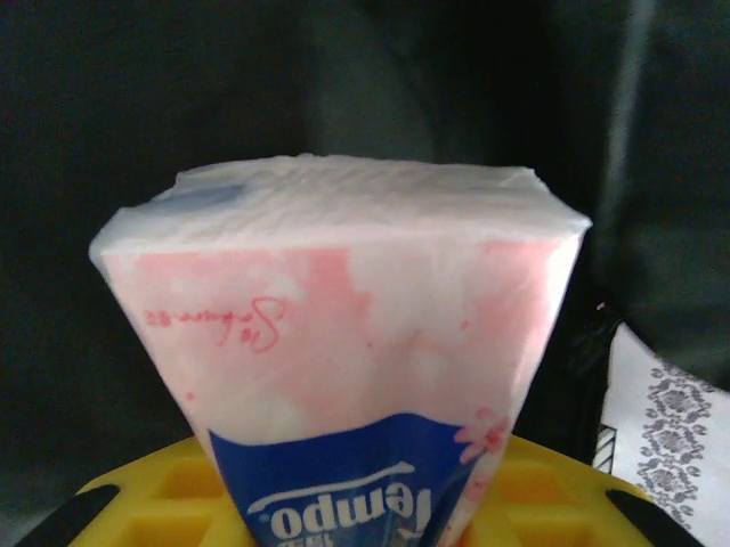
What distance separates the spot at (440, 329) from the camera (cm)? Answer in JSON.
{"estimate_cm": 5.2}
need distance the spot at (440, 329) to the spot at (294, 523)
(Unit: cm) Answer in JSON.
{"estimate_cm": 3.2}
Which one is closer to the lens, the spot at (671, 425) or the spot at (371, 383), in this image? Answer in JSON.
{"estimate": "spot at (371, 383)"}
I'd like the distance from the camera to the spot at (418, 449). (Unit: cm) Answer in JSON.
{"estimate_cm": 5.7}
I'd like the distance from the camera to the spot at (178, 479). (Unit: cm) Answer in JSON.
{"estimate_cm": 6.9}
Find the distance between the spot at (294, 523) and the camera. (Unit: cm) Answer in JSON.
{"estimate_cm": 5.7}
Say how far the spot at (371, 383) is from the spot at (494, 288). (Unit: cm) Answer in JSON.
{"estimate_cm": 1.9}
I want to know how far the spot at (494, 288) is from the camera. (Unit: cm) Answer in JSON.
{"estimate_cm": 4.9}
